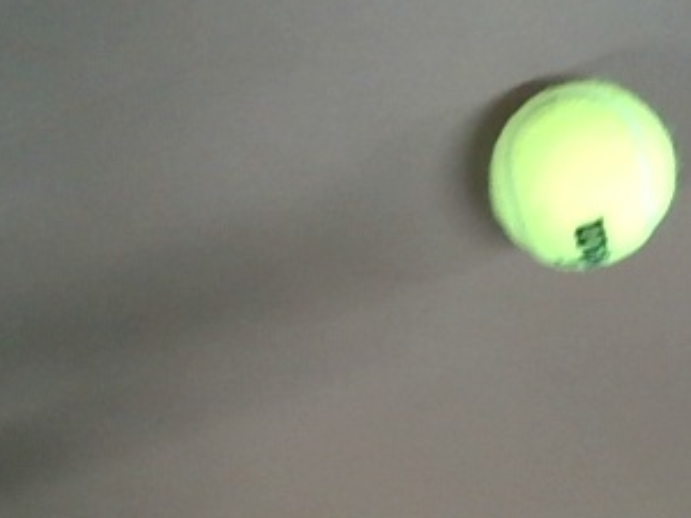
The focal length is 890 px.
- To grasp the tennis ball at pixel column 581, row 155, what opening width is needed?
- approximately 6.6 cm
